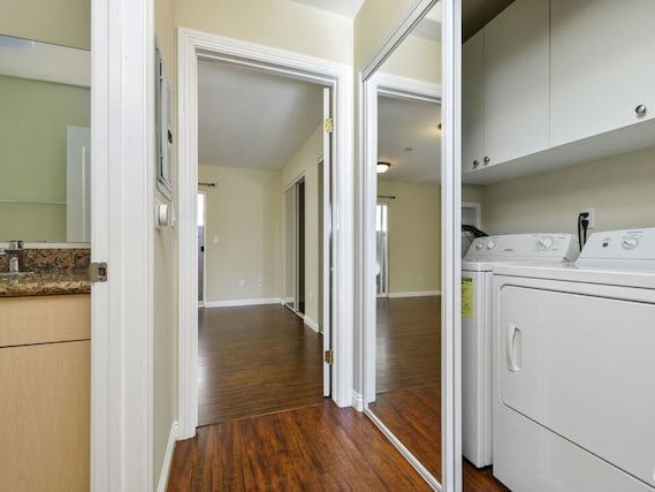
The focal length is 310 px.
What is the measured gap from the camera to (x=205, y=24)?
71.8 inches

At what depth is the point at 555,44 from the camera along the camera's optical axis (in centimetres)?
136

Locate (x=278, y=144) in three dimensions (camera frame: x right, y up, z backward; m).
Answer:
(-0.68, 1.42, -4.34)

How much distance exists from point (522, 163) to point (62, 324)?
2.09m

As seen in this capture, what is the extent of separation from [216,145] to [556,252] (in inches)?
168

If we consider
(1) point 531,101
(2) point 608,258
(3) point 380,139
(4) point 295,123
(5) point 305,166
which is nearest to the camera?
(2) point 608,258

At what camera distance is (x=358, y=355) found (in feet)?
6.54

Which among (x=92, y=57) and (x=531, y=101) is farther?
(x=531, y=101)

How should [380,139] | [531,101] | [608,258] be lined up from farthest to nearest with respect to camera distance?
1. [380,139]
2. [531,101]
3. [608,258]

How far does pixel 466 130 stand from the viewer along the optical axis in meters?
1.85

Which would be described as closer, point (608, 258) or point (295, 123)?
point (608, 258)

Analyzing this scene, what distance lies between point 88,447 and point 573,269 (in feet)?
5.78

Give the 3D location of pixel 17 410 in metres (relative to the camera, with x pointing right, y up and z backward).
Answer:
(-0.94, -0.50, -0.98)

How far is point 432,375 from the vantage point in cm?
214

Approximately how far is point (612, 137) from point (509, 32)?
0.82m

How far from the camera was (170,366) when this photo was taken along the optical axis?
5.45 ft

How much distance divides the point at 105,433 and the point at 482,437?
4.98ft

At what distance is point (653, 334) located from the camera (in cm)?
83

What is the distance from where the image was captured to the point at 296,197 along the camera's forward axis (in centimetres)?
507

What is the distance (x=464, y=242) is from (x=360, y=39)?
1.51 metres

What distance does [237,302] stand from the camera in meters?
5.59

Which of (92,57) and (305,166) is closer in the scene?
(92,57)

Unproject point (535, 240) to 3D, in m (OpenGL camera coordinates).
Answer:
(1.05, 0.03, -1.50)
